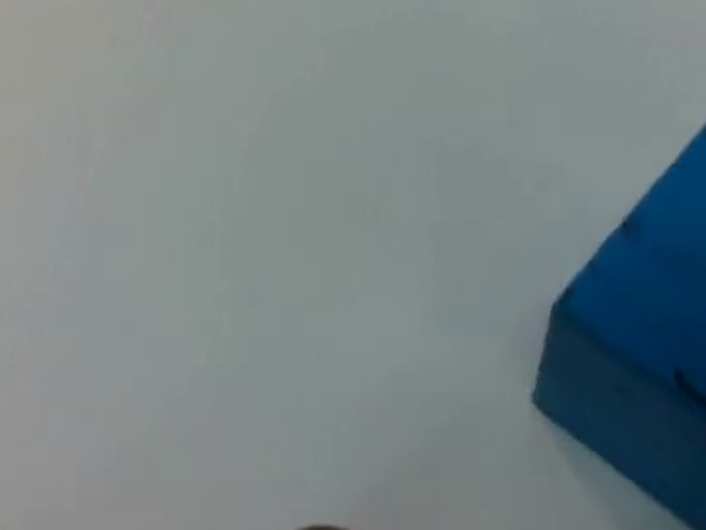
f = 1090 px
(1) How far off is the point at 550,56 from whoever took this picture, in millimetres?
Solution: Close to 240 mm.
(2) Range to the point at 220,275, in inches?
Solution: The camera is 8.6 in from the point at 220,275.
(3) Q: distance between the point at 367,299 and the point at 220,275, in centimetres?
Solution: My estimate is 3.0 cm.
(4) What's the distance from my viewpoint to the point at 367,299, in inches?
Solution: Maybe 8.5 in.
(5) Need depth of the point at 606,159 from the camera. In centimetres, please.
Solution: Depth: 22.9 cm.
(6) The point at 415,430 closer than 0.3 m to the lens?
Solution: yes
